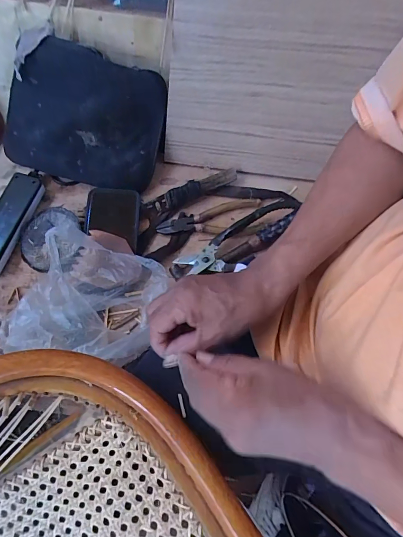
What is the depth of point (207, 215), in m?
0.523
